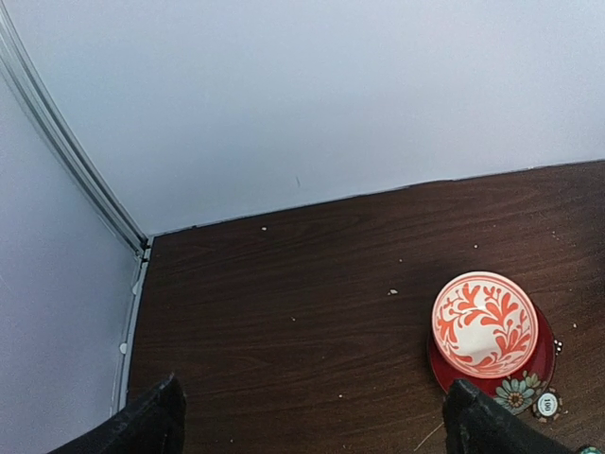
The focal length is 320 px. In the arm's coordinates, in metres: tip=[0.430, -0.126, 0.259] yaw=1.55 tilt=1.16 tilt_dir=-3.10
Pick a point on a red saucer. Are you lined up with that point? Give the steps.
Red saucer: pixel (515, 392)
Spot straight below the gripper: (348, 447)
Gap right in the image ≈ 0.185 m
Gap up in the image ≈ 0.032 m
Image right, in the arm's axes = (cos(yaw), sin(yaw)) = (cos(1.55), sin(1.55)) = (0.021, 1.000)
Image up, in the arm's axes = (-sin(yaw), cos(yaw)) = (-1.000, 0.021)
Move = gap right × image right + gap up × image up = 0.185 × (0.021, 1.000) + 0.032 × (-1.000, 0.021) = (-0.028, 0.186) m
New position = tip + move = (0.430, -0.126) + (-0.028, 0.186) = (0.402, 0.060) m
Length of the move = √((-0.028)² + 0.186²) = 0.188 m
Lined up (within 0.02 m)? 0.188 ≥ 0.02, so no
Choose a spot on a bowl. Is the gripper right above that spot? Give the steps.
Bowl: pixel (484, 316)
Spot straight below the gripper: (348, 447)
Gap right in the image ≈ 0.162 m
Gap up in the image ≈ 0.121 m
Image right, in the arm's axes = (cos(yaw), sin(yaw)) = (cos(1.55), sin(1.55)) = (0.021, 1.000)
Image up, in the arm's axes = (-sin(yaw), cos(yaw)) = (-1.000, 0.021)
Move = gap right × image right + gap up × image up = 0.162 × (0.021, 1.000) + 0.121 × (-1.000, 0.021) = (-0.118, 0.165) m
New position = tip + move = (0.430, -0.126) + (-0.118, 0.165) = (0.312, 0.039) m
Length of the move = √((-0.118)² + 0.165²) = 0.203 m
Lined up (within 0.02 m)? 0.203 ≥ 0.02, so no
